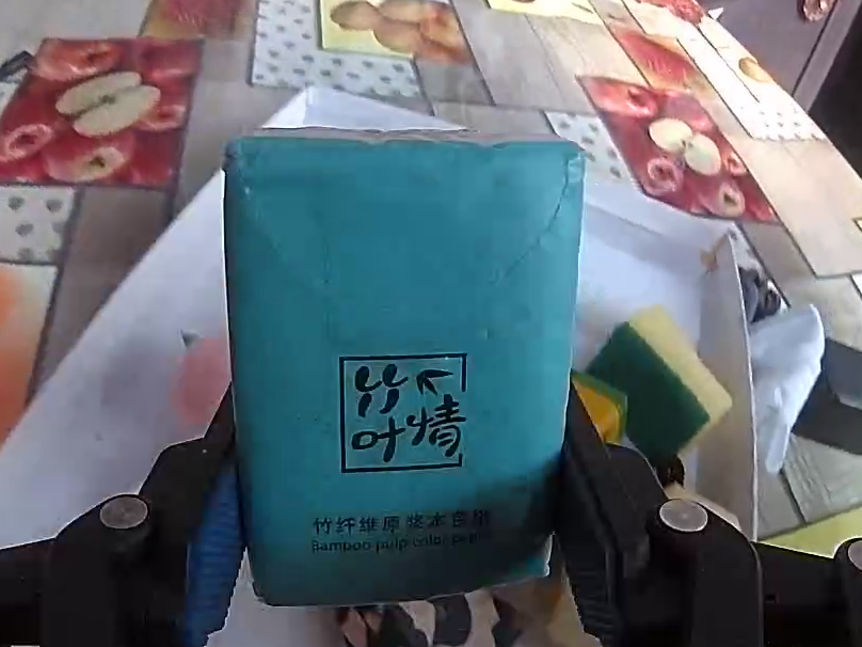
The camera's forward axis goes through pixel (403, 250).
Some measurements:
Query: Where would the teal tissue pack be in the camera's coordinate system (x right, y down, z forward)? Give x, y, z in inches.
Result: (0.0, 0.6, 3.4)
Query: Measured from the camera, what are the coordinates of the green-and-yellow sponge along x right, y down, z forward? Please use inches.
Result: (4.2, 2.3, 9.9)
